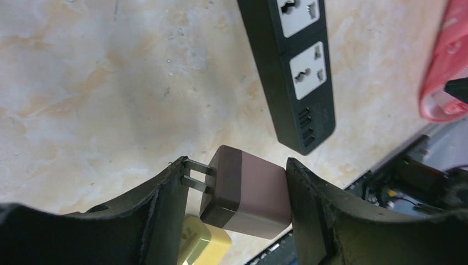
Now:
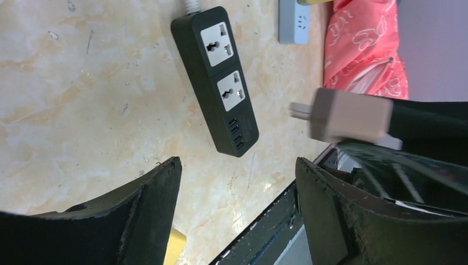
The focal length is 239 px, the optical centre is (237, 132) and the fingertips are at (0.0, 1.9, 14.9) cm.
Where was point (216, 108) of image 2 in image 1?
[284, 95]
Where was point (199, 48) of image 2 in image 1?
[270, 10]
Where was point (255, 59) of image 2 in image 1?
[346, 20]
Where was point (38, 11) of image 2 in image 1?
out of view
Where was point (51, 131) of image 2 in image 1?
[76, 124]
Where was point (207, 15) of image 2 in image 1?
out of view
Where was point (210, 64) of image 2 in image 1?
[283, 35]
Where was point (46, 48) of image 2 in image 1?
[59, 16]
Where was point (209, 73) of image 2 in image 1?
[280, 48]
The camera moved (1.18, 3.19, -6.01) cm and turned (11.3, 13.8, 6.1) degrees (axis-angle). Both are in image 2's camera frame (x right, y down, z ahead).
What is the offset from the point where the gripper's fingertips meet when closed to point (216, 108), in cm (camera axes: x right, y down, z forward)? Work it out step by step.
In image 1: (284, 95)
Lens distortion: small
With the camera's turn undone = (284, 95) rotated by (-11.3, -13.8, -6.1) degrees = (224, 141)
Disparity in y = 141 - 108 = 33 px
Pixels from centre = 141 - 132 = 9 px
Depth = (focal length * move down - pixels from centre * move ahead) / disparity = (239 * 3.19 - 9 * (-6.01)) / 33 = (762.41 - (-54.09)) / 33 = 816.5 / 33 = 24.7 cm
Right of the camera = (x - centre x) * depth / focal length = (216 - 237) * 24.7 / 239 = -2.2 cm
Down from the camera = (y - centre y) * depth / focal length = (108 - 132) * 24.7 / 239 = -2.5 cm
Offset = (right, down, depth) - fingertips = (-2.2, -2.5, 24.7) - (0.0, 1.9, 14.9) = (-2.2, -4.4, 9.8) cm
Between the fingers? no
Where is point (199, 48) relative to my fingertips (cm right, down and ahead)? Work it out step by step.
In image 1: (270, 10)
Lens distortion: small
With the camera's turn undone = (270, 10) rotated by (-11.3, -13.8, -6.1) degrees = (202, 65)
Disparity in y = 65 - 48 = 17 px
Pixels from centre = 65 - 132 = -67 px
Depth = (focal length * move down - pixels from centre * move ahead) / disparity = (239 * 3.19 - (-67) * (-6.01)) / 17 = (762.41 - 402.67) / 17 = 359.74 / 17 = 21.2 cm
Right of the camera = (x - centre x) * depth / focal length = (199 - 237) * 21.2 / 239 = -3.4 cm
Down from the camera = (y - centre y) * depth / focal length = (48 - 132) * 21.2 / 239 = -7.5 cm
Offset = (right, down, depth) - fingertips = (-3.4, -7.5, 21.2) - (0.0, 1.9, 14.9) = (-3.4, -9.4, 6.3) cm
Between the fingers? no
